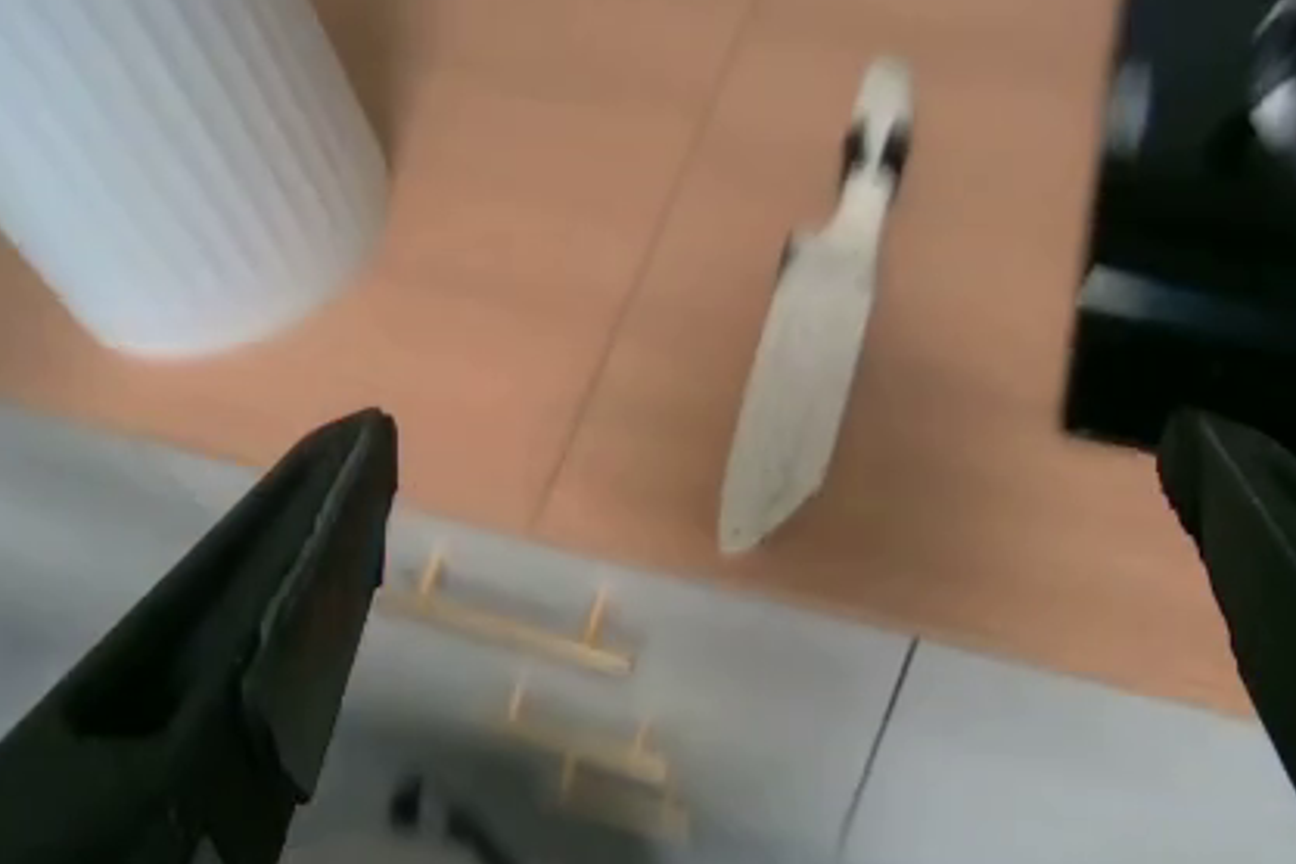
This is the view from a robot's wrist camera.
The knife — how wide is it in reality? Reply in plain English.
Somewhere near 44 millimetres.

Which object lies further away from the lens, the holder or the knife? Reply in plain English.
The knife, I'd say.

